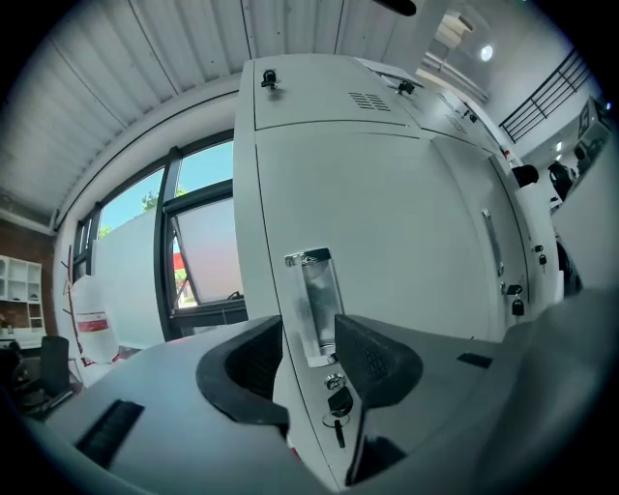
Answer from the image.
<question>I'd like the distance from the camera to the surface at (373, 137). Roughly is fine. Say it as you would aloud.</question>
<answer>one hundred seventy-four millimetres</answer>
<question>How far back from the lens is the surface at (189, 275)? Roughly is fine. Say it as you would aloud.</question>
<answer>one thousand thirty-three millimetres</answer>
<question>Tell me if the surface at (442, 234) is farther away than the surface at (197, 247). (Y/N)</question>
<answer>N</answer>
